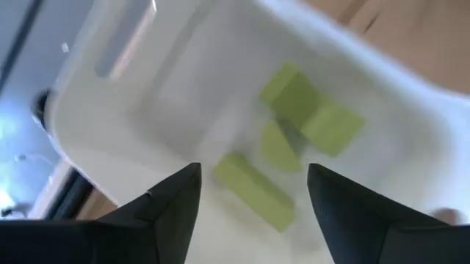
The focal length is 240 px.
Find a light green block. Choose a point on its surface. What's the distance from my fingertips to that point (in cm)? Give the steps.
Where the fingertips would meet: pixel (258, 175), depth: about 11.0 cm
Light green block: pixel (236, 173), depth: about 16.1 cm
Forward = object depth - fingertip depth = 16.1 - 11.0 = 5.1 cm
Right of the fingertips: about -1.1 cm
Down from the fingertips: about 0.7 cm
Distance = sqrt(forward^2 + right^2 + down^2) = sqrt(5.1^2 + (-1.1)^2 + 0.7^2) = 5.3 cm
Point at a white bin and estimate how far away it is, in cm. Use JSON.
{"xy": [165, 76], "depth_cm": 19.0}
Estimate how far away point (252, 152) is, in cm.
18.3
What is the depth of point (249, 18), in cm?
17.3
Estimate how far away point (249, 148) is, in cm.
18.4
